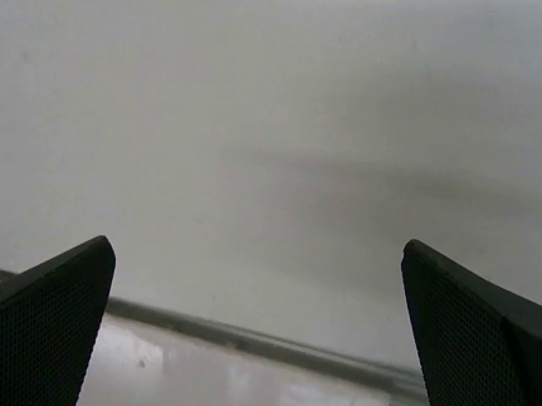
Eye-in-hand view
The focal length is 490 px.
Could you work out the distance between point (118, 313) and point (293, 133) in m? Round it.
0.24
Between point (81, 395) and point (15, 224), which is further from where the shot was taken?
point (81, 395)
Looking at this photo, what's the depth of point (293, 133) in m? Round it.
0.30
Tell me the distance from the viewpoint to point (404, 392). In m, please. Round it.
0.37
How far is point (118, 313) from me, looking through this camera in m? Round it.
0.44
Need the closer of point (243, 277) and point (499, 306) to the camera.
point (499, 306)
